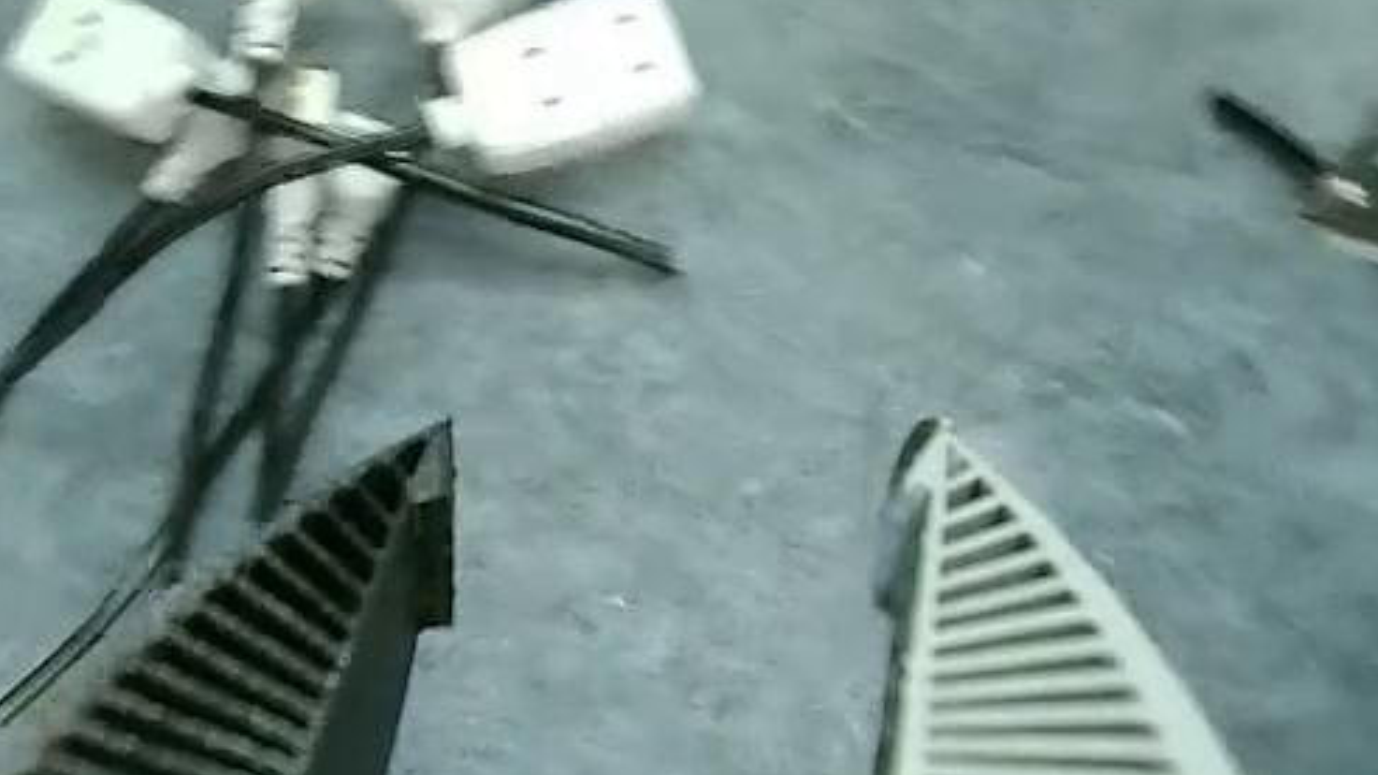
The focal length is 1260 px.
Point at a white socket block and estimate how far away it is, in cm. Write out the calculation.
Pixel: (99, 51)
Opposite edges: (81, 112), (136, 2)
Size in the image = sqrt((136 - 81)^2 + (112 - 2)^2) = 123 px
True size ≈ 3.0 cm
Distance from the camera = focal length * true size / size in the image = 1260 * 3.0 / 123 = 30.7 cm
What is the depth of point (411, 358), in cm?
29.4
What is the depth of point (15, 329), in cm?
32.7
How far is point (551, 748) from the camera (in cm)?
26.2
